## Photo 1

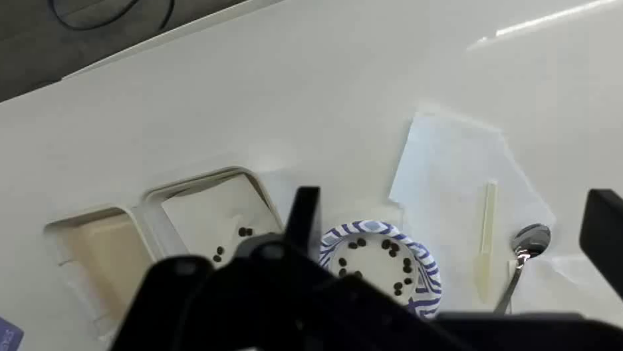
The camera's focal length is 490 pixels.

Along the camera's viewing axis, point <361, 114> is 19.8 inches out.
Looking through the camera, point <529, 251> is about 19.6 inches away.
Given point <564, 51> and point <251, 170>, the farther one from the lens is point <251, 170>.
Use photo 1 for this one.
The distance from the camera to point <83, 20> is 61.3 inches.
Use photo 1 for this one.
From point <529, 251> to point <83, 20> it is 59.5 inches.
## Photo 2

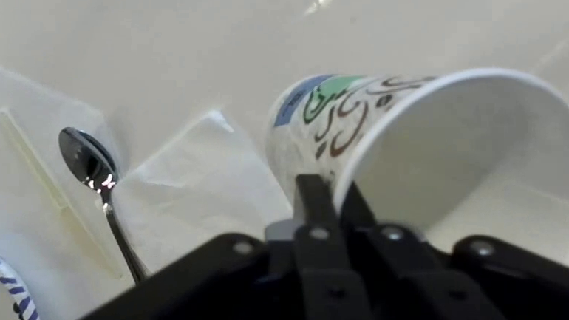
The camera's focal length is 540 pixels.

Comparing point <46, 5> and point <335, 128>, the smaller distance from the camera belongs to point <335, 128>.
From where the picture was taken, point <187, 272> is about 4.3 inches away.
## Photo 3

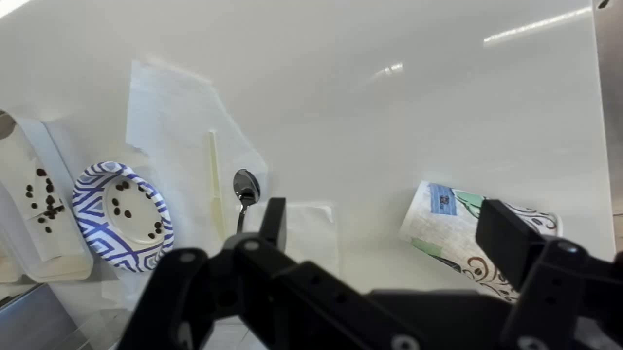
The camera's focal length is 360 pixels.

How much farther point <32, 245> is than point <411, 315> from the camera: 18.0 inches.
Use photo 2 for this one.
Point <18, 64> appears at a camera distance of 14.0 inches.
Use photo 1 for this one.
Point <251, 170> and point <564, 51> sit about 13.7 inches from each other.
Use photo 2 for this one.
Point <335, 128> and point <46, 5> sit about 9.9 inches from each other.
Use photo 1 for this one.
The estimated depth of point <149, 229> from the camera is 22.7 inches.
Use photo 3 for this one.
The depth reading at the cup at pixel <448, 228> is 11.9 inches.
